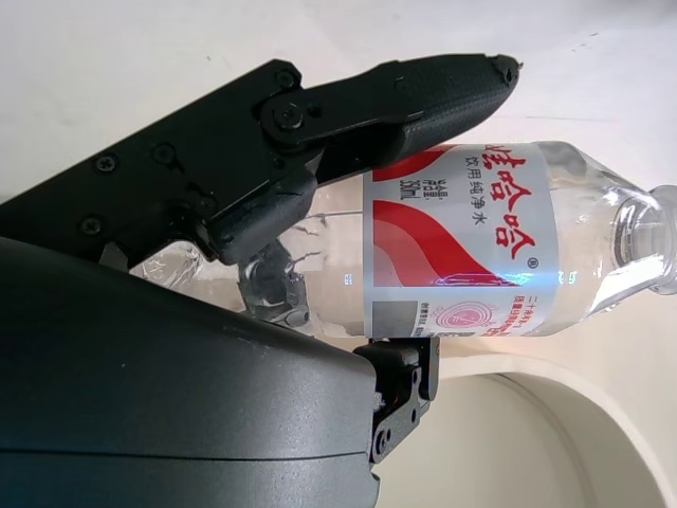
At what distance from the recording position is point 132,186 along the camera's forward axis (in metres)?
0.070

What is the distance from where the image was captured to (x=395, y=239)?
0.104 meters

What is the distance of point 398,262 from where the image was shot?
103 millimetres

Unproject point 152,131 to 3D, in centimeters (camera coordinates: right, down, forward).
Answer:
(-3.5, -2.2, 7.4)

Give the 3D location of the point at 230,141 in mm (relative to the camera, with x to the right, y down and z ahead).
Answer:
(-22, -21, 77)

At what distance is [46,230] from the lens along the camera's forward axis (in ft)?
0.214

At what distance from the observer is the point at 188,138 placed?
7.5 centimetres

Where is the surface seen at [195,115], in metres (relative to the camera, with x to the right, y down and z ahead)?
(-0.028, -0.026, 0.076)

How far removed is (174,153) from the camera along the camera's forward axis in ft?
0.242

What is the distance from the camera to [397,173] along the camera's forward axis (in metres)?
0.109

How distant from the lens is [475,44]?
28.2 cm

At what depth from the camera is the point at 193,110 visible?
7.7 centimetres
